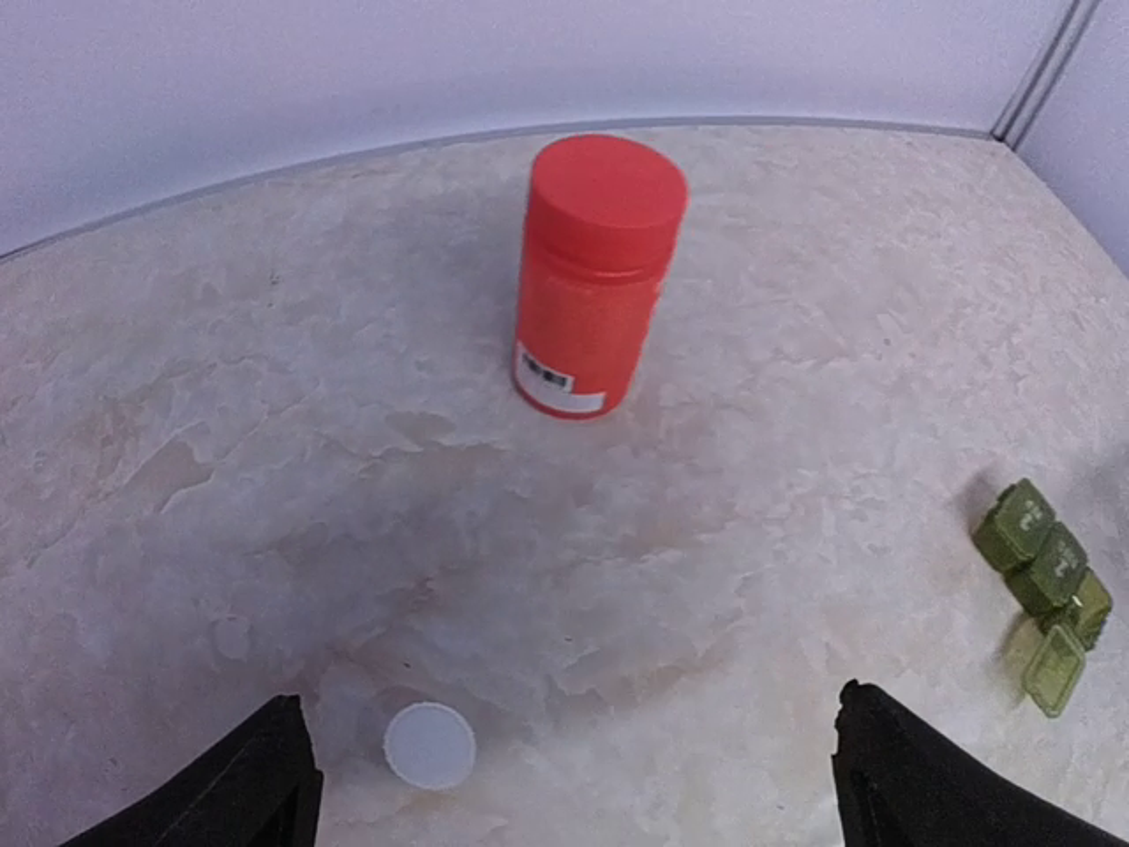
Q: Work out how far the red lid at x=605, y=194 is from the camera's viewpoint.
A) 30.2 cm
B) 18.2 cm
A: B) 18.2 cm
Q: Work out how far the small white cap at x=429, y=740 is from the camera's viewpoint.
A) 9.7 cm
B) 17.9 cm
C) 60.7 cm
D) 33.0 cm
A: B) 17.9 cm
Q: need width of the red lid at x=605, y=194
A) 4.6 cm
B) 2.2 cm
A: A) 4.6 cm
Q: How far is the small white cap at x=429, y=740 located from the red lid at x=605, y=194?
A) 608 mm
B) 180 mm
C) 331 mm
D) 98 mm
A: B) 180 mm
